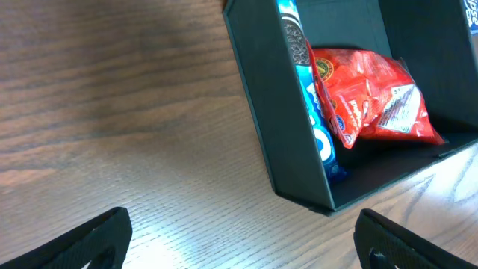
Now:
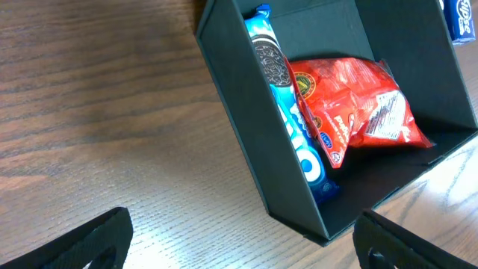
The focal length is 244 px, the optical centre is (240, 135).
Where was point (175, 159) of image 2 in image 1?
[180, 153]
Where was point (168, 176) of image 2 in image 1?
[173, 170]
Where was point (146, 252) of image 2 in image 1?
[152, 244]
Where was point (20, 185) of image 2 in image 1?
[31, 178]
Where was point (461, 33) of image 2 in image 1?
[470, 25]
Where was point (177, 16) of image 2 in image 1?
[180, 12]
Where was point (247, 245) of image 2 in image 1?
[251, 238]
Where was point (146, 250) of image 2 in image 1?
[151, 242]
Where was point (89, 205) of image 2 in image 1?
[97, 198]
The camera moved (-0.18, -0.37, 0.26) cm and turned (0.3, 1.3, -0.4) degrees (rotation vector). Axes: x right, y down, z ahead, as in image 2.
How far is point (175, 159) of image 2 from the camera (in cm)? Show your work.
In image 1: (180, 153)
Lens distortion: small
Corrected for the turn = (180, 153) rotated by (-0.3, -1.3, 0.4) degrees = (174, 154)
Shift in y = 154 - 159 = -5 px, too small to triangulate
Depth ≈ 20.6 cm
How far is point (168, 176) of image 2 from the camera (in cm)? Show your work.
In image 1: (173, 170)
Lens distortion: small
Corrected for the turn = (173, 170) rotated by (-0.3, -1.3, 0.4) degrees = (167, 171)
Shift in y = 171 - 176 = -5 px, too small to triangulate
Depth ≈ 20.3 cm
